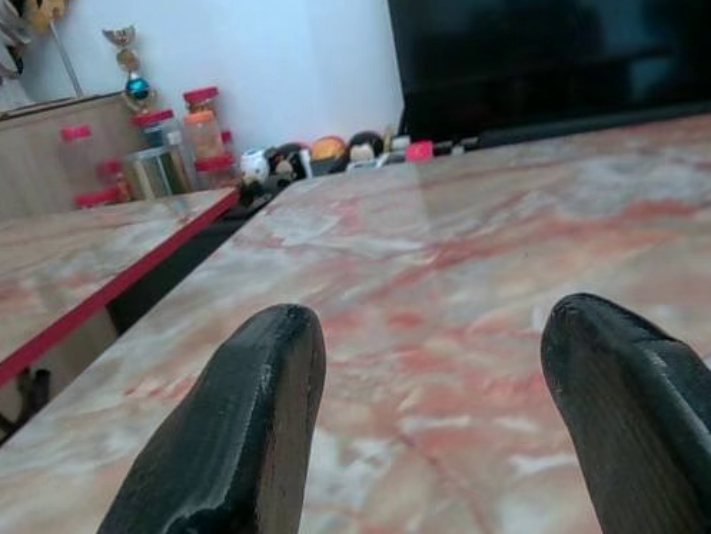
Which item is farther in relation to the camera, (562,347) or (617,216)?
(617,216)

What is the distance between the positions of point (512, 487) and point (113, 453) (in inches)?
9.28

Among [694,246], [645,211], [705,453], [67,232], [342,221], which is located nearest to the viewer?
[705,453]

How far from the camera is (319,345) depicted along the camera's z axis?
108 mm

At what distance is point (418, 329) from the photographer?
1.316ft

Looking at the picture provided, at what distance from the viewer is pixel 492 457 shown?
27.1 centimetres

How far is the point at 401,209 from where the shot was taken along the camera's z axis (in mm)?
680

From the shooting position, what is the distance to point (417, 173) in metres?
0.821

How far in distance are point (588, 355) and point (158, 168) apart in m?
1.489

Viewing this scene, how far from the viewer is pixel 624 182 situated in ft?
1.935

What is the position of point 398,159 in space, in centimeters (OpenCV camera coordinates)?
(10.5, -25.7, 141.1)

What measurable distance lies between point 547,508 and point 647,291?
0.202 metres

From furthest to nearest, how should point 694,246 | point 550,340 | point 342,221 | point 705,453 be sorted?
1. point 342,221
2. point 694,246
3. point 550,340
4. point 705,453

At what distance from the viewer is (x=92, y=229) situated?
0.923 metres

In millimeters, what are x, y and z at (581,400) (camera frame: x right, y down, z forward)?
(35, 21, 88)

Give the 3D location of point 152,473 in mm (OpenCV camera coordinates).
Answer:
(-21, 22, 62)

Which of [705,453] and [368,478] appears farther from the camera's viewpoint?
[368,478]

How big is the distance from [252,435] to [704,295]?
0.374 metres

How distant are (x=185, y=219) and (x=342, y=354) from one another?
543 mm

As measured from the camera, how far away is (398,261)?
530mm

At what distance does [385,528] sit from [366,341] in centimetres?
16.6

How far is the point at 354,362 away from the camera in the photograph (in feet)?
1.245

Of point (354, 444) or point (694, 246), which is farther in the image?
point (694, 246)
